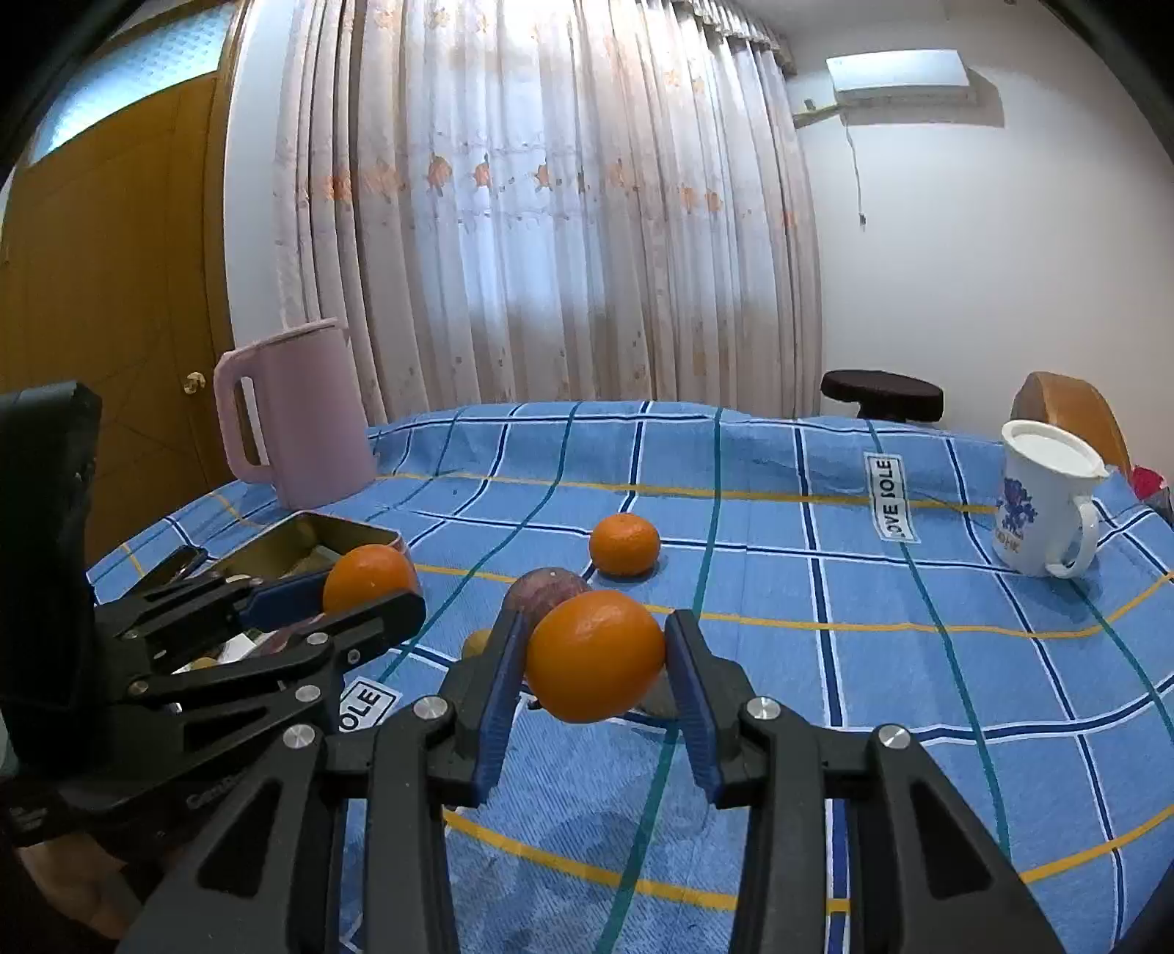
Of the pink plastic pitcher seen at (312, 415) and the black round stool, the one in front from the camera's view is the pink plastic pitcher.
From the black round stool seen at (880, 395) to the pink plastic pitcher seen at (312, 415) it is 197.3cm.
